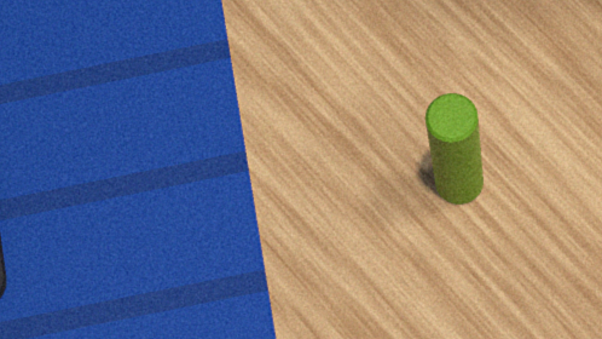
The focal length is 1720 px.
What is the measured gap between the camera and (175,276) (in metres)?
0.660

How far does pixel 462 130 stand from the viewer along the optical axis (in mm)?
595

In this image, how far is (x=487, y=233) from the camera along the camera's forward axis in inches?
25.62

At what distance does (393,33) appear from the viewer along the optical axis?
26.98 inches

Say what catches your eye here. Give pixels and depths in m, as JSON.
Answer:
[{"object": "cylinder", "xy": [455, 148], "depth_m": 0.601}]

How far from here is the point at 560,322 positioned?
635mm
